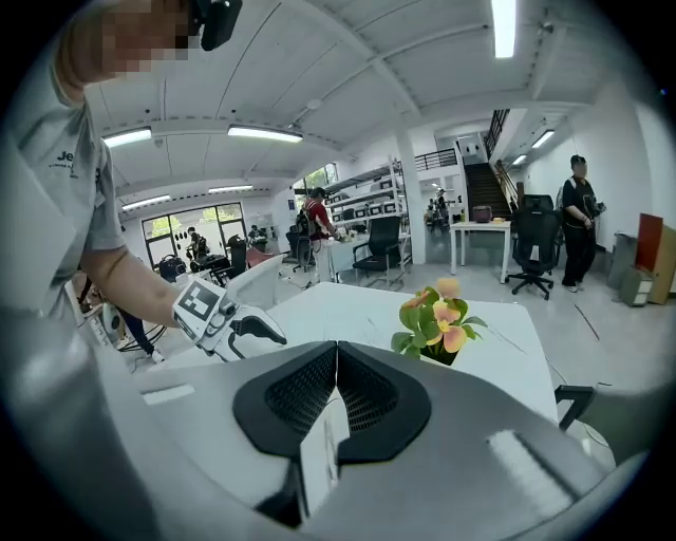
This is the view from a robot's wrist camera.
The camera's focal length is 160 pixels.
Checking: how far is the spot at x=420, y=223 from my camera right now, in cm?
279.7 cm

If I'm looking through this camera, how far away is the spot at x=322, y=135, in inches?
112.0 in

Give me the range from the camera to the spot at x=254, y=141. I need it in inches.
96.1 in

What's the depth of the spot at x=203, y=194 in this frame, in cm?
428.1 cm

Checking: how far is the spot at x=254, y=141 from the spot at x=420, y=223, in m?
3.604 m

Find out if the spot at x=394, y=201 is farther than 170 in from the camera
nope

